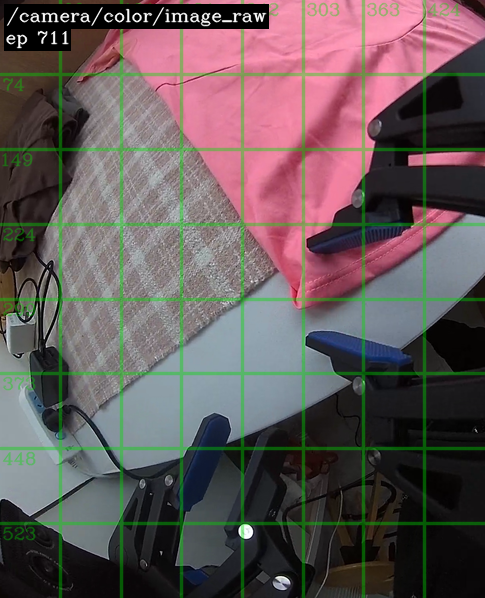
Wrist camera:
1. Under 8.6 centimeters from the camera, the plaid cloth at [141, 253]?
no
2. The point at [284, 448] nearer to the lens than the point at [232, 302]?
yes
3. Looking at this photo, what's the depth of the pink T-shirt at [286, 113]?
about 12.9 centimeters
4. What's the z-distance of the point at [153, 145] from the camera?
about 18.1 centimeters
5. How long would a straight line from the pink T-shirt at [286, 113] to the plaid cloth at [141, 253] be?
about 16.5 centimeters
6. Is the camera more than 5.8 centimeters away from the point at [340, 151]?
yes
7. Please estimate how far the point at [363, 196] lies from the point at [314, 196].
about 6.6 centimeters
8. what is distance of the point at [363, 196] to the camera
about 7.5 centimeters
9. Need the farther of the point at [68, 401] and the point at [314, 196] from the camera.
the point at [68, 401]
